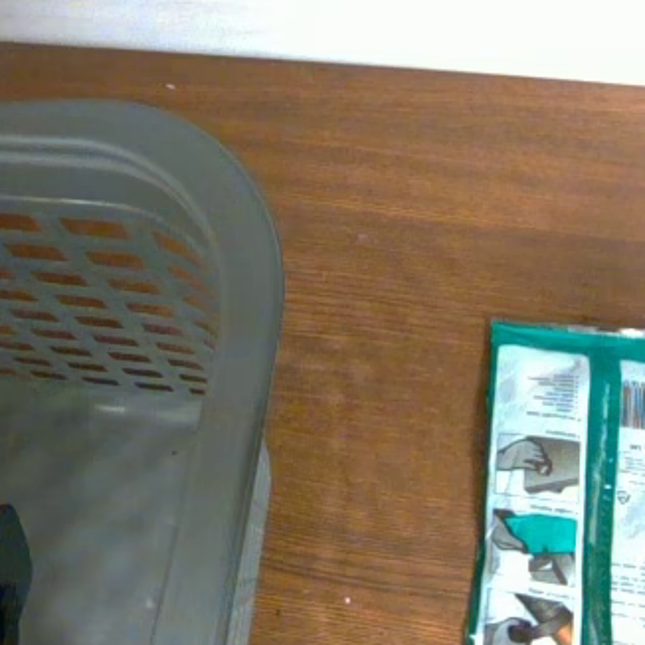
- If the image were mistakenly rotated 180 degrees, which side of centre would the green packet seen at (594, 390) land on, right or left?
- Left.
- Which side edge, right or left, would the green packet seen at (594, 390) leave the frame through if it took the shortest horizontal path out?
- Right.
